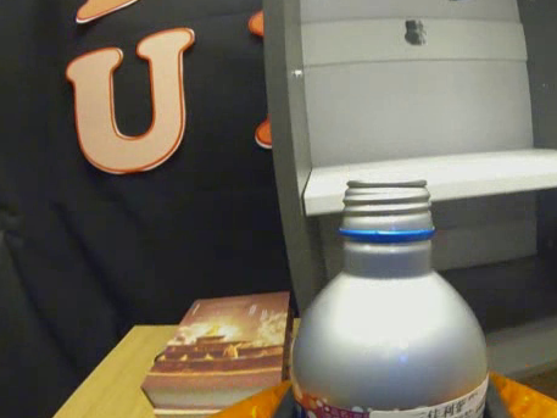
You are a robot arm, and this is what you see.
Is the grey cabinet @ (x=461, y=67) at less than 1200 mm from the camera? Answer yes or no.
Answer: yes
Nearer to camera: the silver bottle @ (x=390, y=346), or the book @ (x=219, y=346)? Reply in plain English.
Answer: The silver bottle is closer to the camera.
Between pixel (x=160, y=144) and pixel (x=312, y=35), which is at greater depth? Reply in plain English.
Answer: Pixel (x=160, y=144).
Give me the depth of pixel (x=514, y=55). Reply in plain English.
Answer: 504 mm.
